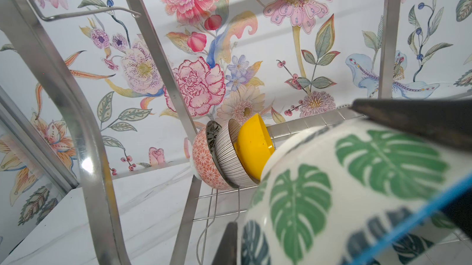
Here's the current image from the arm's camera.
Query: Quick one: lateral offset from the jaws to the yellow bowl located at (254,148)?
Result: Right by 14 mm
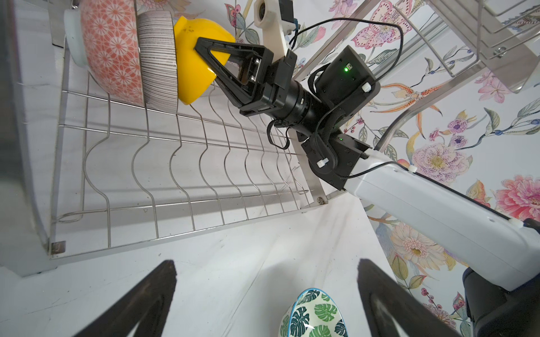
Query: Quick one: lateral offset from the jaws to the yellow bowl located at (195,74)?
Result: Left by 83 mm
